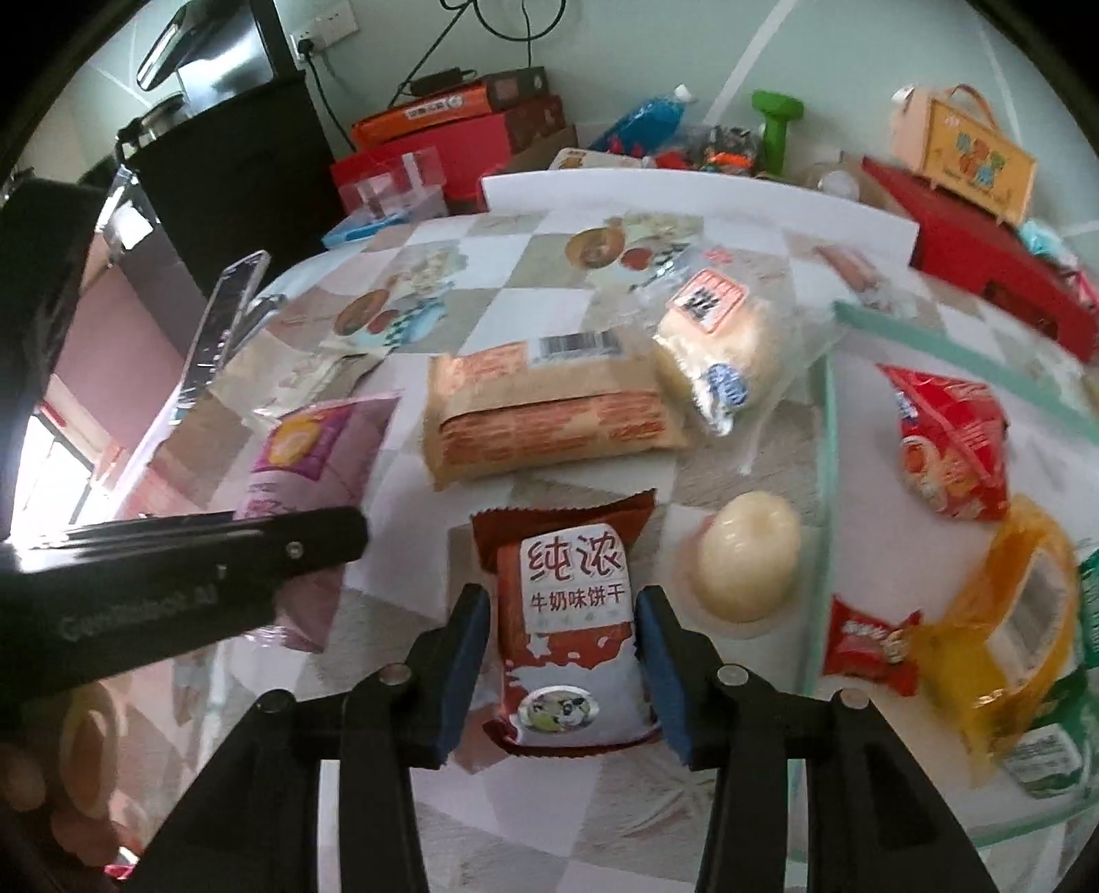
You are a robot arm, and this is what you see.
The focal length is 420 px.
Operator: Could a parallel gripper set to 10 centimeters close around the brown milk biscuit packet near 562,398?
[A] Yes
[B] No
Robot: A
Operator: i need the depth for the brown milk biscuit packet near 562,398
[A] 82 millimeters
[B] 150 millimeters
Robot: B
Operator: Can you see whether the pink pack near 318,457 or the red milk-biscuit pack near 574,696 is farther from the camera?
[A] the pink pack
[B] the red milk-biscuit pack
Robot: A
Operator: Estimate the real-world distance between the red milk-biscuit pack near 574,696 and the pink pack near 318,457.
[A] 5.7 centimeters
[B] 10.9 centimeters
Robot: B
